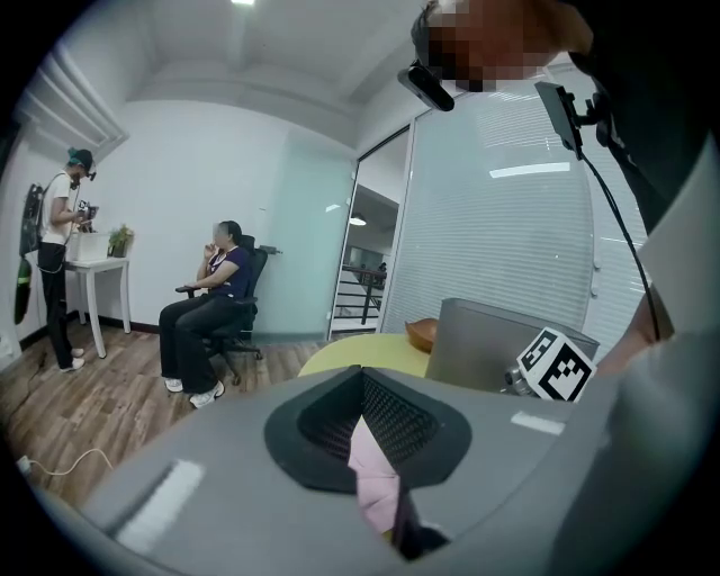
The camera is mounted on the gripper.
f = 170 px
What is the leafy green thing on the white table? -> A potted plant
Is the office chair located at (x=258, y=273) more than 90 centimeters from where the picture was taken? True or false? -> true
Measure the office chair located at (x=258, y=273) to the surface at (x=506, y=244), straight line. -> They're about 178 centimeters apart.
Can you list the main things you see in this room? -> There are people, an office chair, a white table with a plant, a yellow-green tabletop, a brown bowl, a grey box-like object, a patterned marker block, glass panels and a wood-look floor.
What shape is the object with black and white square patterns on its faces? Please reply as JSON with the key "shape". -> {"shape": "cube-like, with cut corners"}
